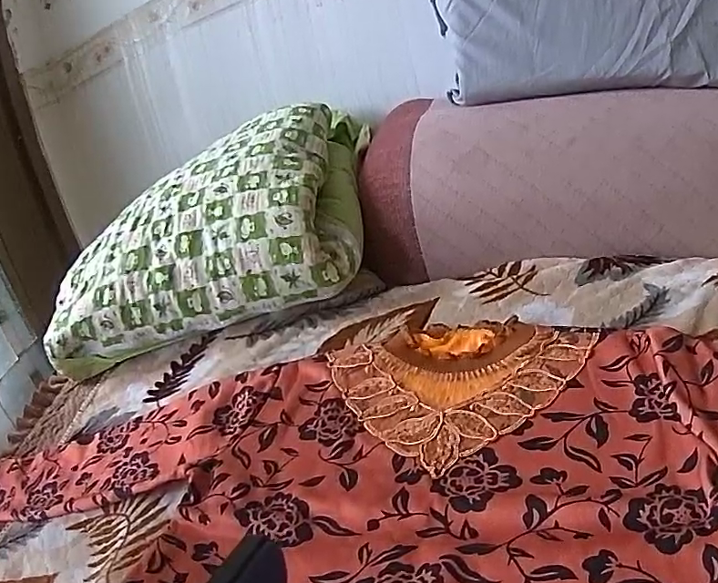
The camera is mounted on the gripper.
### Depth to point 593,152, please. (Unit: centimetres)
71.7 centimetres

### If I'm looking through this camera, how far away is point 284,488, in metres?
0.499 metres

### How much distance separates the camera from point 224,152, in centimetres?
89.1 centimetres

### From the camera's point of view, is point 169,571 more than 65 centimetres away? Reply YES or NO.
NO

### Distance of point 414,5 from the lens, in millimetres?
941 millimetres

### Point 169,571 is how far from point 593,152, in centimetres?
71.5 centimetres

